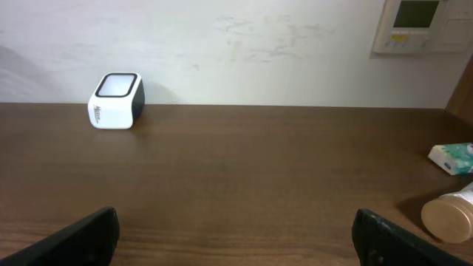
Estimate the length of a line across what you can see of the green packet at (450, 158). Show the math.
Real span ≈ 5.2 cm
Edges: (450, 144), (452, 174)
Span in pixels = sqrt((452 - 450)^2 + (174 - 144)^2) = 30 px
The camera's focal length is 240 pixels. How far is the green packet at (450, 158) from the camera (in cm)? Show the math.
Depth = focal length * real span / span in pixels = 240 * 5.2 / 30 = 41.6 cm
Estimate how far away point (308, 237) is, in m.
0.28
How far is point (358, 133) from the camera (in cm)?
51.2
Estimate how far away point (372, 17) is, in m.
0.52
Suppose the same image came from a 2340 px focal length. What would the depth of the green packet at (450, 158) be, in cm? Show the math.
Depth = focal length * real span / span in pixels = 2340 * 5.2 / 30 = 405.6 cm
